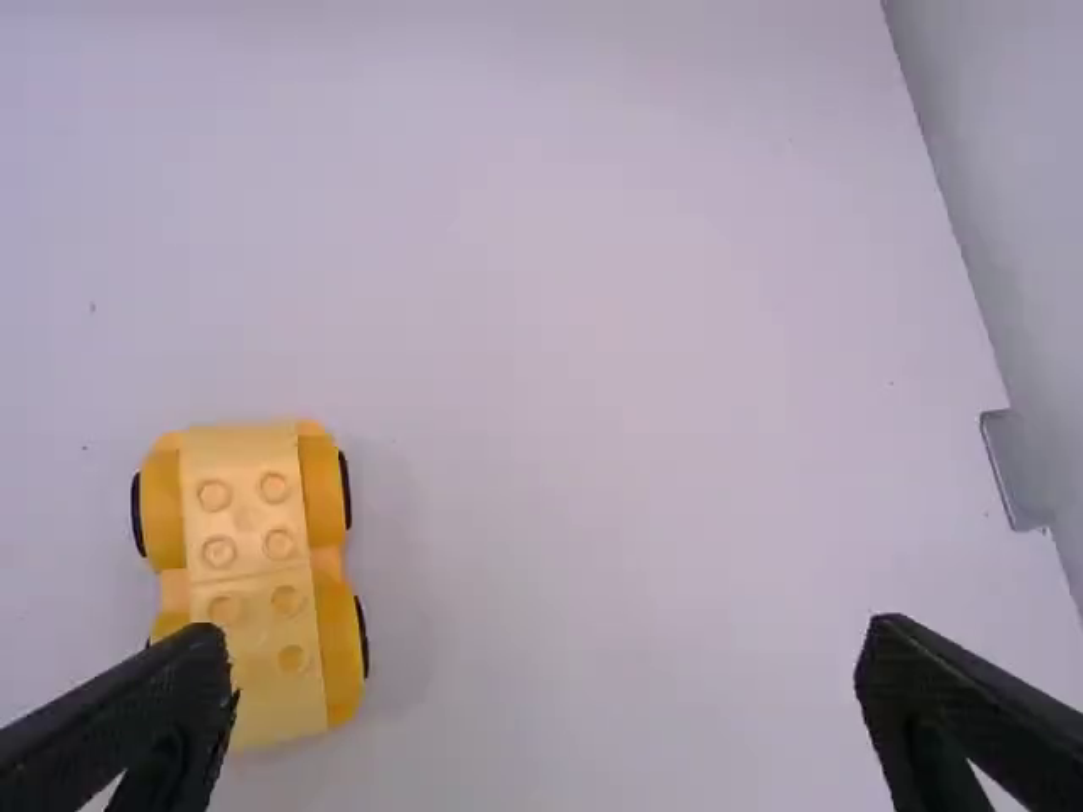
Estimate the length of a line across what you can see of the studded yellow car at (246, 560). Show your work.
True size ≈ 8.9 cm
Endpoints: (232, 426), (267, 742)
Apparent size = √((267 - 232)² + (742 - 426)²) = 318 px
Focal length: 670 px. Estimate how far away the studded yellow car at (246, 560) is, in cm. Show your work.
Distance from the camera = focal length × true size / apparent size = 670 × 8.9 / 318 = 18.8 cm
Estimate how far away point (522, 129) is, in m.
0.30
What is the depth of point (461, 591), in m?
0.24
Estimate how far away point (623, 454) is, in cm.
27.7
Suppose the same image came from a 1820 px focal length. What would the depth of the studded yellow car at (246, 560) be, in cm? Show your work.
Distance from the camera = focal length × true size / apparent size = 1820 × 8.9 / 318 = 50.9 cm
